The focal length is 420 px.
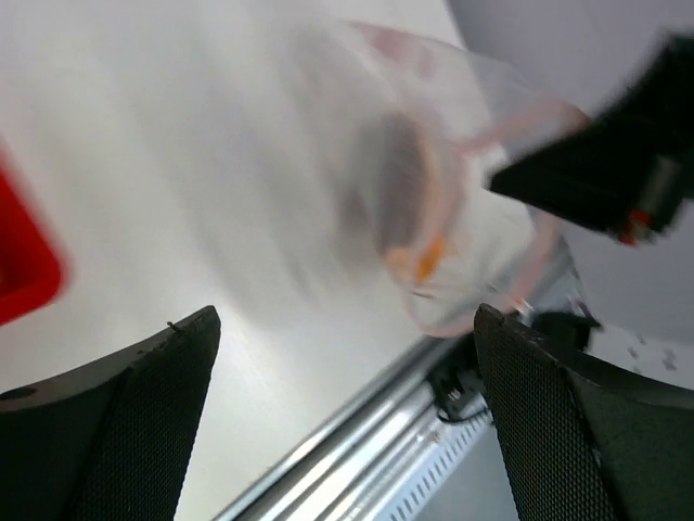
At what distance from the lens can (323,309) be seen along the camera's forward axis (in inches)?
17.01

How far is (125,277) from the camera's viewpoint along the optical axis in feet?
1.074

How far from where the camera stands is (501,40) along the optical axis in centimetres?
66.5

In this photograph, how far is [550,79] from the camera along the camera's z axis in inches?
25.12

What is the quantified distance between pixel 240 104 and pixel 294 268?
0.167m

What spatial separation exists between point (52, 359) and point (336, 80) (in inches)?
15.34

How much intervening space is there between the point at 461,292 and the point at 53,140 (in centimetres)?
46.9

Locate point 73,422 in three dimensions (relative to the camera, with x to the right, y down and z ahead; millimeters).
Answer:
(-47, 29, 70)

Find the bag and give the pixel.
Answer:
[434,206]

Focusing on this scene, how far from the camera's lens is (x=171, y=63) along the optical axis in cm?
37.2

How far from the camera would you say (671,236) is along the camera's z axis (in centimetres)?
62.1

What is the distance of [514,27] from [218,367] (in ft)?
2.113

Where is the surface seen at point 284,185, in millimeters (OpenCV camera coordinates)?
(-66, -71, 424)

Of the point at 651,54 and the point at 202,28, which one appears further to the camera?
the point at 651,54

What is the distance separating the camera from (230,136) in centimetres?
39.7

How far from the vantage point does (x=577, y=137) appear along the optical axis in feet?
0.787

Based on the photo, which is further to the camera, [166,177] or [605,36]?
[605,36]

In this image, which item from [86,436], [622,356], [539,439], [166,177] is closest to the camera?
[86,436]
